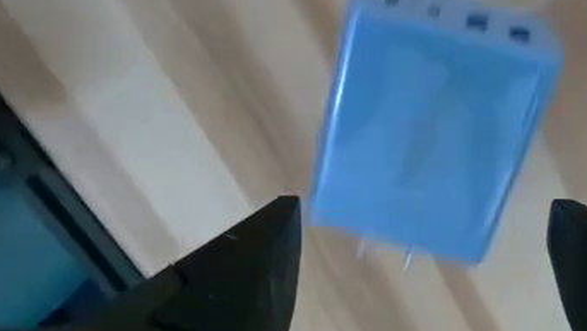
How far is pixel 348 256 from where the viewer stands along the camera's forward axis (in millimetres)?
170

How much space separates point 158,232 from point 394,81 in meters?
0.11

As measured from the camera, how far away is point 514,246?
0.498 ft

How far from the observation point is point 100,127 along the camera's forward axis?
0.17m

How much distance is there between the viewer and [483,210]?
0.12 metres

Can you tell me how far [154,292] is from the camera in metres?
0.07

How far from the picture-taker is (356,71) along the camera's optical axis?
109 millimetres

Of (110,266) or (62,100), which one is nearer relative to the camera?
(62,100)

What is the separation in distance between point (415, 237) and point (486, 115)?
0.03m

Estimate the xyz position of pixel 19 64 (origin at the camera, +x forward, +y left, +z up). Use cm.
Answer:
(16.6, 7.6, 2.9)

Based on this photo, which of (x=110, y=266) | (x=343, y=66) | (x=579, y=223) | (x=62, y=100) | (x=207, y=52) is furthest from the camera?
(x=110, y=266)

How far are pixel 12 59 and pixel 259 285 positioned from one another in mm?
121

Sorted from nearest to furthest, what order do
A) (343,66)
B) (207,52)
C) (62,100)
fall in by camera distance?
1. (343,66)
2. (207,52)
3. (62,100)

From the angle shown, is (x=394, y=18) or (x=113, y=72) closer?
(x=394, y=18)

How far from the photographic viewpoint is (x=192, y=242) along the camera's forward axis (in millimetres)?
185

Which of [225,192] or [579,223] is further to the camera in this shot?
[225,192]

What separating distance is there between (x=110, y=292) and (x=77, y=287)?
0.01m

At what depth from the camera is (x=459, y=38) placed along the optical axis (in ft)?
0.33

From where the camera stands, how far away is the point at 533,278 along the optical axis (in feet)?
0.51

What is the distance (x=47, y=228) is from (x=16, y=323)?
0.05m

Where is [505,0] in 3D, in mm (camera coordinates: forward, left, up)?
(118, -48, 37)

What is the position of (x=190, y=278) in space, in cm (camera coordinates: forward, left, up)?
(7.5, 1.3, -1.4)
